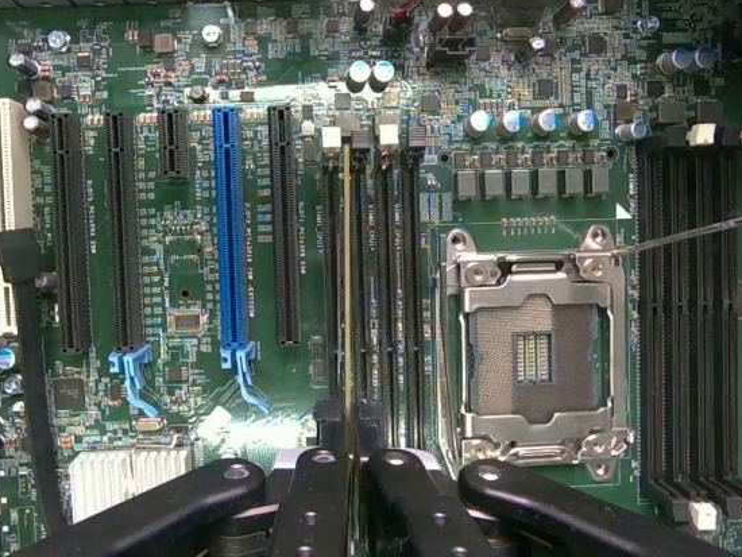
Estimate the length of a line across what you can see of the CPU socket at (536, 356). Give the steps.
Real size ≈ 8.3 cm
Edge pixels: (534, 253), (540, 464)
Size in pixels = sqrt((540 - 534)^2 + (464 - 253)^2) = 211 px
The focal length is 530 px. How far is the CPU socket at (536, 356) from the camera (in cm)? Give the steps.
Depth = focal length * real size / size in pixels = 530 * 8.3 / 211 = 20.8 cm
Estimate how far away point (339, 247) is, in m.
0.21
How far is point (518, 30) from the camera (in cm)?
20.5
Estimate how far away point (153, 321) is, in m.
0.21
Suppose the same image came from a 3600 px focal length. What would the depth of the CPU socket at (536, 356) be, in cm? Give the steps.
Depth = focal length * real size / size in pixels = 3600 * 8.3 / 211 = 141.6 cm
